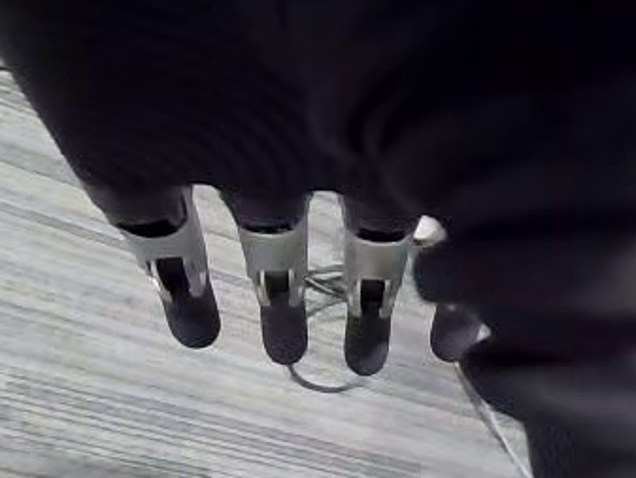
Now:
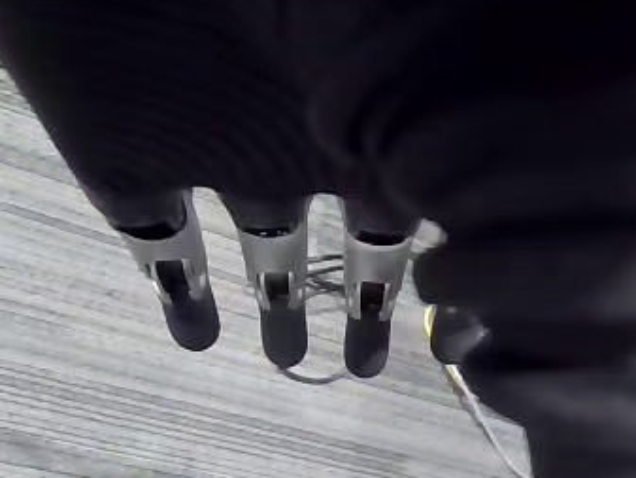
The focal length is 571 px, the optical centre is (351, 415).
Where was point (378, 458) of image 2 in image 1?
[392, 468]
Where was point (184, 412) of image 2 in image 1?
[198, 422]
